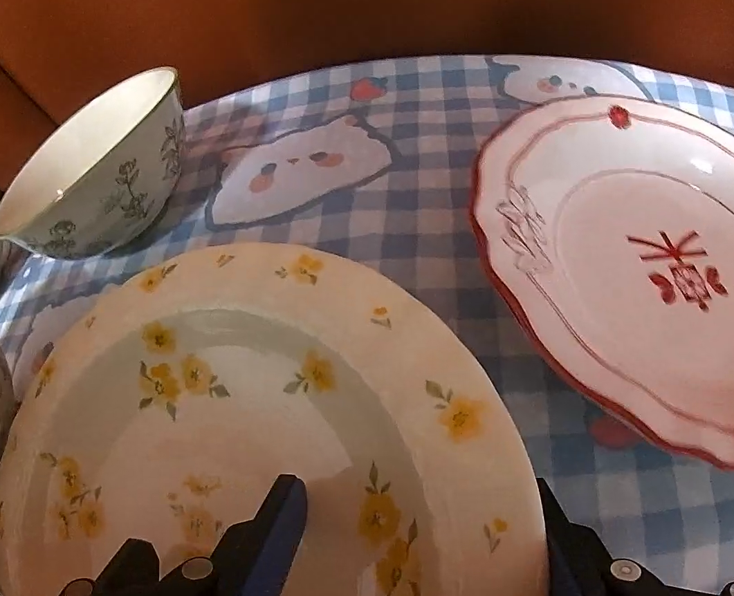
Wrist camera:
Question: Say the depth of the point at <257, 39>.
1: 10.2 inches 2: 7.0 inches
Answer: 1

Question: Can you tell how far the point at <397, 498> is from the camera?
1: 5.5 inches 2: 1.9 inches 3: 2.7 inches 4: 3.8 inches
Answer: 4

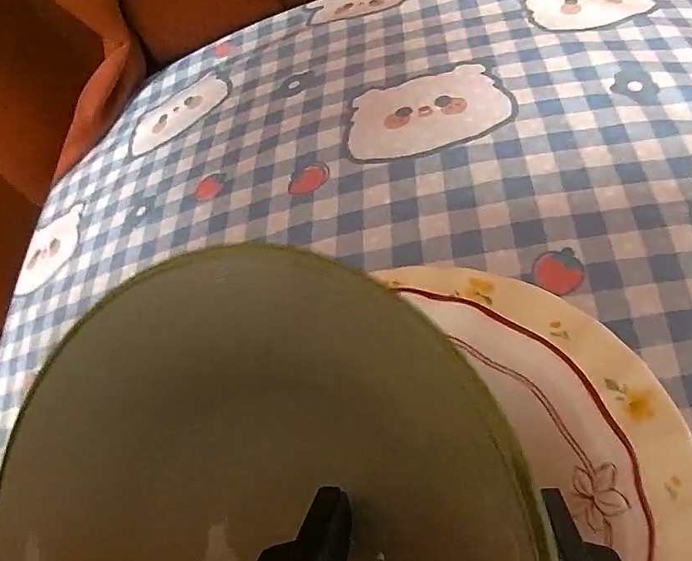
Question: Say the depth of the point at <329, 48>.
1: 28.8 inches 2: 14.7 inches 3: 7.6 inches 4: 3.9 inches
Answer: 2

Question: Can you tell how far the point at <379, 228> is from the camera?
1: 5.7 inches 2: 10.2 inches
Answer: 2

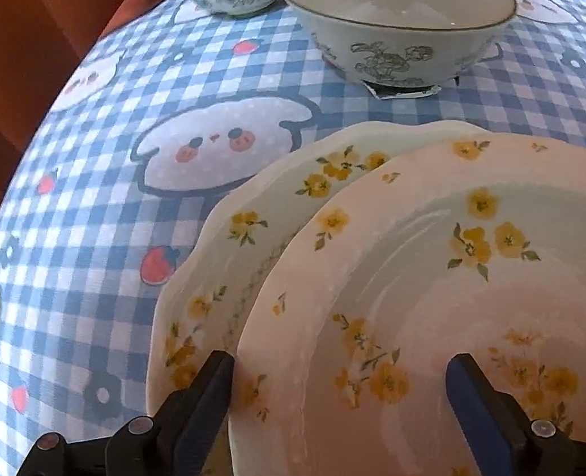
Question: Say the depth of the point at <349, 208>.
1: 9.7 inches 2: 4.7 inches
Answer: 2

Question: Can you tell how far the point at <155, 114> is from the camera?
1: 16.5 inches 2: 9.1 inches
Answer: 2

